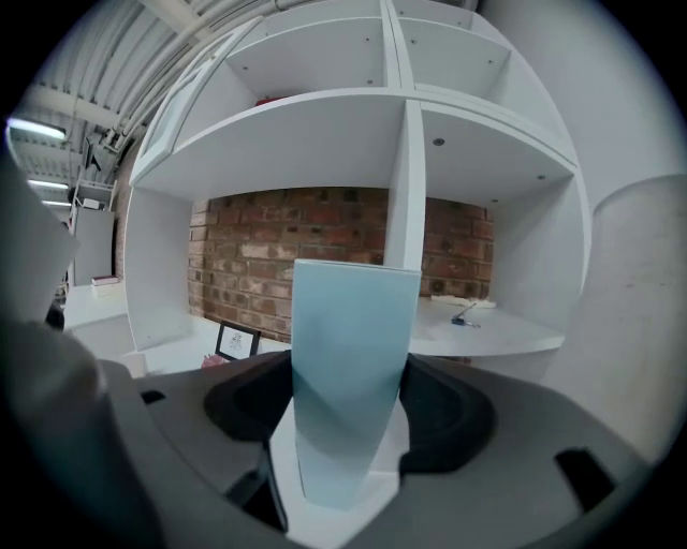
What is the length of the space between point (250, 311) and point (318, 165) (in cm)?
49.7

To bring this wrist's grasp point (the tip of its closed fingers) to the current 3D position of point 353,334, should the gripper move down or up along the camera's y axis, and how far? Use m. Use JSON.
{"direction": "up", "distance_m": 0.026}

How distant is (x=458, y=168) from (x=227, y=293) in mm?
742

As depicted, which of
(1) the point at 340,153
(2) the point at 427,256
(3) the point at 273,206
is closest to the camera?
(1) the point at 340,153

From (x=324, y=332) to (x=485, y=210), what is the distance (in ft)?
1.84

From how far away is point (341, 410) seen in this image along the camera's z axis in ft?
0.26

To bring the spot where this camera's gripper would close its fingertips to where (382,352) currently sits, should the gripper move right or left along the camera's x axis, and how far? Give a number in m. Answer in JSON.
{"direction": "right", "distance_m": 0.024}

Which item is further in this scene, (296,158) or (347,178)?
(347,178)

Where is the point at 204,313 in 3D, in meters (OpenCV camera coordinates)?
(-0.612, 0.166, 0.554)

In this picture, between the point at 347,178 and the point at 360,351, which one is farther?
the point at 347,178

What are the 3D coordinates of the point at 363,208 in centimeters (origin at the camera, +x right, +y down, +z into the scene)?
(4.4, -18.4, 42.9)

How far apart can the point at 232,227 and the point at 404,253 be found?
1.992ft

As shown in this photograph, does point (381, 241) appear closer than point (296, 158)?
No

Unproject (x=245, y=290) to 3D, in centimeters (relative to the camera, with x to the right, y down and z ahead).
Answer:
(-35.4, 5.2, 50.7)

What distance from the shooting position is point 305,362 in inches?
2.96

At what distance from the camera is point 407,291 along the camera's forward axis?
71mm

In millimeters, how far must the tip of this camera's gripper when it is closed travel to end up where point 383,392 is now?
42

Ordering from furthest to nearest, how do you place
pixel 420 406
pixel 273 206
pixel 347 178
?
1. pixel 273 206
2. pixel 347 178
3. pixel 420 406

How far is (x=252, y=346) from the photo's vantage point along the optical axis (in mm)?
401

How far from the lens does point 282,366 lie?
73 millimetres

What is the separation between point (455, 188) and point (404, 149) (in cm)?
19.0

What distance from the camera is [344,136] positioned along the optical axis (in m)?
0.20

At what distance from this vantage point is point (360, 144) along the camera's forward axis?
211 mm

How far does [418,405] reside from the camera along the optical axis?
2.50 inches

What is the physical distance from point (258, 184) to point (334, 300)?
447mm

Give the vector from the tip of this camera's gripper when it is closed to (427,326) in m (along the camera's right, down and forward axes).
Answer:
(0.097, 0.005, 0.061)

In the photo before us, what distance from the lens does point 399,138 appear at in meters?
0.17
